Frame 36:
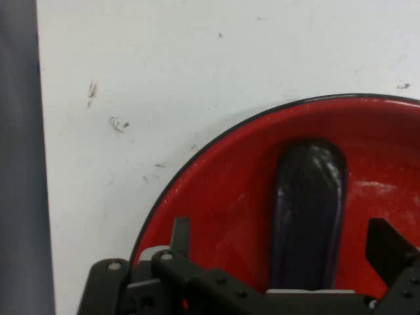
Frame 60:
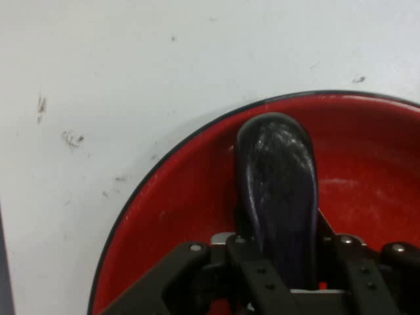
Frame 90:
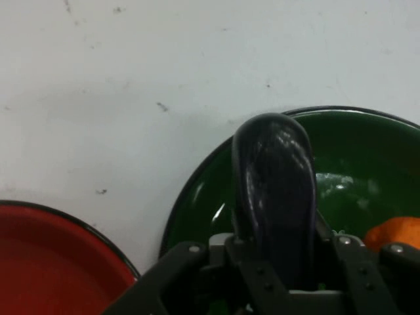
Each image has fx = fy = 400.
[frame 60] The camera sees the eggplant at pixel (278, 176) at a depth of 16.2 centimetres.
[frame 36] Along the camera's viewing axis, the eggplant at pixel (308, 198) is 22.2 centimetres out.
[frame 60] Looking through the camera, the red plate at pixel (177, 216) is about 24.6 centimetres away.
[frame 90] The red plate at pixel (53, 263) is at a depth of 27.1 centimetres.
